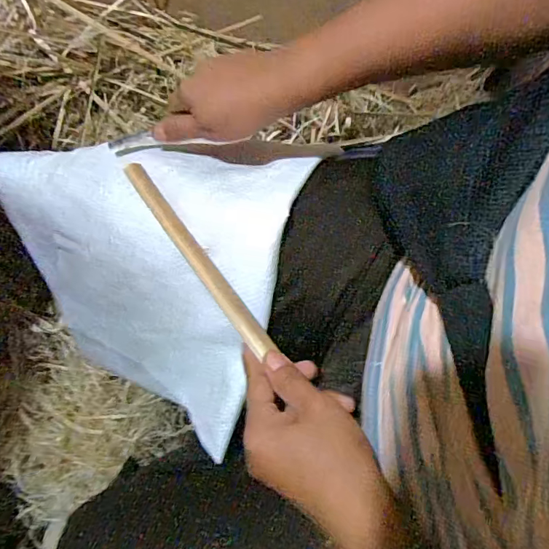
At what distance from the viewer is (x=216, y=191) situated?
0.381 m

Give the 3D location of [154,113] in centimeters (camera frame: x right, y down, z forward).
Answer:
(-17.4, -23.4, 64.7)

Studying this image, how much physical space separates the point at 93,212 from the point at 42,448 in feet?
1.087

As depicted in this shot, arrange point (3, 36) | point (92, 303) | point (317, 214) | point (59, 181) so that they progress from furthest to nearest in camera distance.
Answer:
point (3, 36)
point (92, 303)
point (59, 181)
point (317, 214)

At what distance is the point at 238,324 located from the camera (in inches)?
13.21

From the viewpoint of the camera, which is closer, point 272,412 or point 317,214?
point 272,412

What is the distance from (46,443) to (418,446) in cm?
48.2

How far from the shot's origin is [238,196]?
37.7 centimetres

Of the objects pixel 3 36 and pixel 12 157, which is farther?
pixel 3 36

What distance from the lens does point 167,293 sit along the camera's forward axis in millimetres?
403

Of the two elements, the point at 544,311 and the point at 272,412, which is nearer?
the point at 544,311

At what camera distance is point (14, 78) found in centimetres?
57.4

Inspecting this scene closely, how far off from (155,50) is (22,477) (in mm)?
572

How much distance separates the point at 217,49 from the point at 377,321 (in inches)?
20.16

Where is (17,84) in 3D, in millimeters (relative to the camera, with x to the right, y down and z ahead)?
(-334, -247, 577)

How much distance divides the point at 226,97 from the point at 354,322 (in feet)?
0.675

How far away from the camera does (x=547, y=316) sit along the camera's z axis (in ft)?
0.592

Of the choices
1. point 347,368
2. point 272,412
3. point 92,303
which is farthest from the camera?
point 92,303

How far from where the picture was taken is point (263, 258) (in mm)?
365

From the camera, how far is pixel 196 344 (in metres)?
0.414

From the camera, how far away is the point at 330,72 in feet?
1.088

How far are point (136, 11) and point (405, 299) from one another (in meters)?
0.548

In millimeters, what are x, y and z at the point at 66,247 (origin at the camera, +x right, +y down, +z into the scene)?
(-204, -27, 437)
